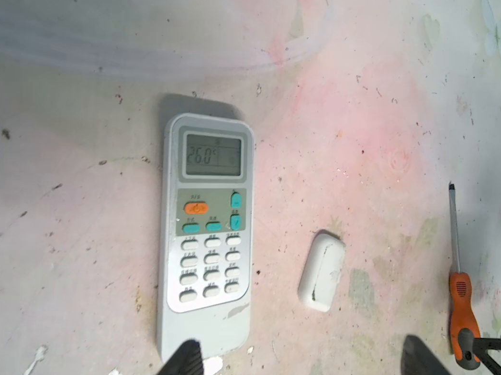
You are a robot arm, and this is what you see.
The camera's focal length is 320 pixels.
1. The face-up remote is where the white cover at [321, 272] has to end up. Which way does it move, left or right?
left
2. Is 20 cm of forward travel enough to carry the fingertips beyond the point where they line up with the white cover at [321, 272]?
yes
